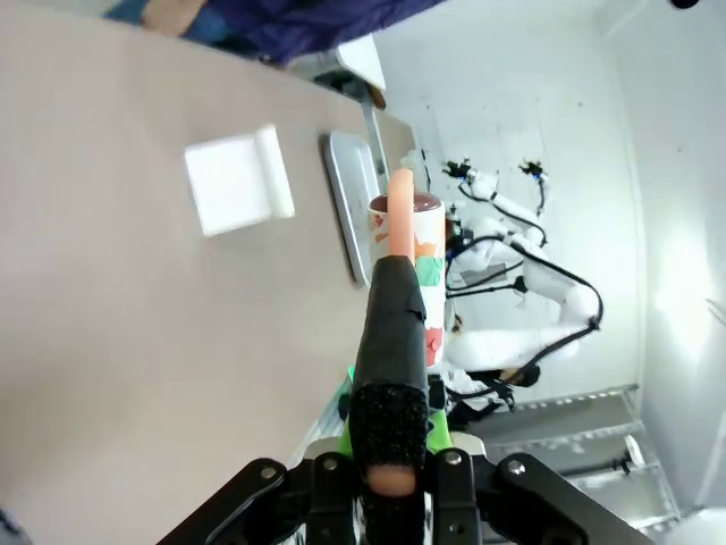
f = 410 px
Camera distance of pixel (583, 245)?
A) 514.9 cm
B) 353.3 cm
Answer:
B
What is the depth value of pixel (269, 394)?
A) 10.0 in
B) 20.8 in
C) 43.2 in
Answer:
B
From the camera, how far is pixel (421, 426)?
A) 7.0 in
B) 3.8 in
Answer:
B
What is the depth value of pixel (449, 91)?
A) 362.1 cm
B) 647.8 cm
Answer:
A
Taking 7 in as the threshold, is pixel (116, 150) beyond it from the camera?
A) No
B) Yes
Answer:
B
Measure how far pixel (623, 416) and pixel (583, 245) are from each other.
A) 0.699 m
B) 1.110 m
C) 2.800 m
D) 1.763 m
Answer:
D
